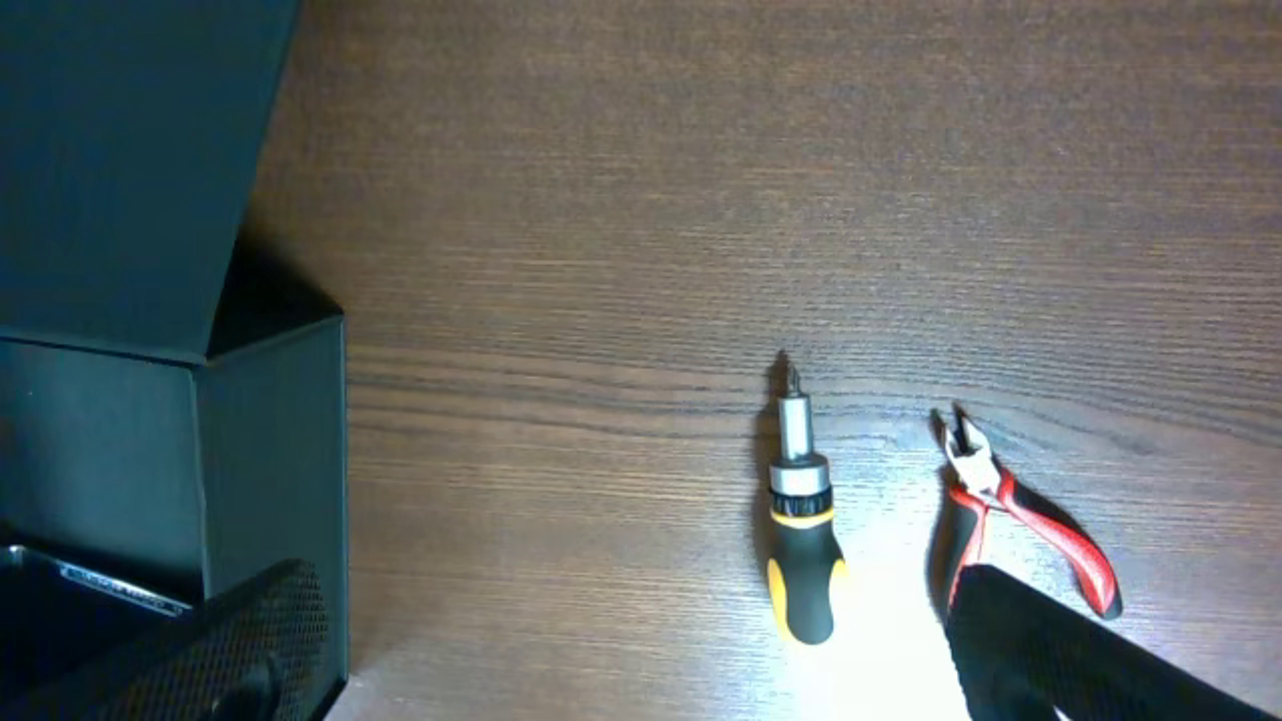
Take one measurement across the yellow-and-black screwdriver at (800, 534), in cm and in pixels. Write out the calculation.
Physical size ≈ 9.5 cm
Endpoints: (778, 400), (818, 643)
Size in the image = √((818 - 778)² + (643 - 400)²) = 246 px
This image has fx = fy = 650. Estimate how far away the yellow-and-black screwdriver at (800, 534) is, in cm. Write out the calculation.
Distance from the camera = focal length × physical size / size in the image = 650 × 9.5 / 246 = 25.1 cm
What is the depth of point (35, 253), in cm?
18.0
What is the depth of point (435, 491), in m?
0.275
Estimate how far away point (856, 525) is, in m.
0.269
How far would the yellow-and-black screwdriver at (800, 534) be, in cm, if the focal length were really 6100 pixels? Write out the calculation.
Distance from the camera = focal length × physical size / size in the image = 6100 × 9.5 / 246 = 235.6 cm
